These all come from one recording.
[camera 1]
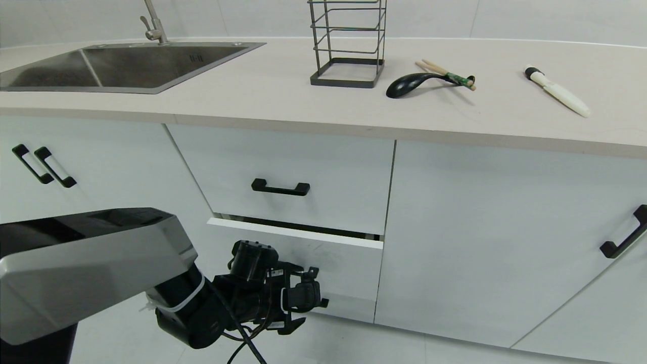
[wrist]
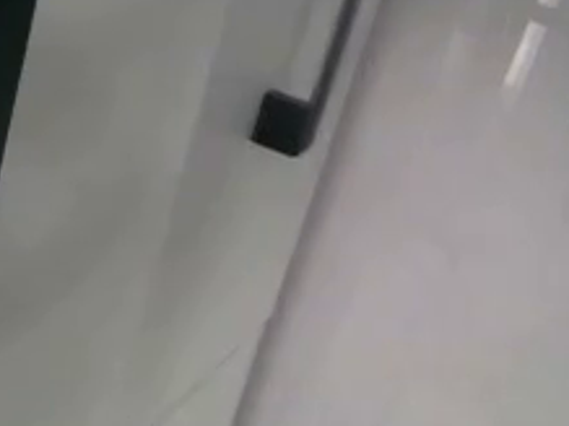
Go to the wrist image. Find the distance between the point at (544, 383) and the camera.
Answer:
Around 54.5 cm
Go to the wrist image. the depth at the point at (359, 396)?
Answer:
Around 59.4 cm
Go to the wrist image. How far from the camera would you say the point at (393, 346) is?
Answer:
Around 57.6 cm
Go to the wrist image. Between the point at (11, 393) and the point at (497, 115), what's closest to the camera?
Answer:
The point at (11, 393)
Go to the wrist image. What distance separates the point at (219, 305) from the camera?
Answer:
Around 39.5 cm
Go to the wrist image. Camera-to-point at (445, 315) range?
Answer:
Around 55.6 cm
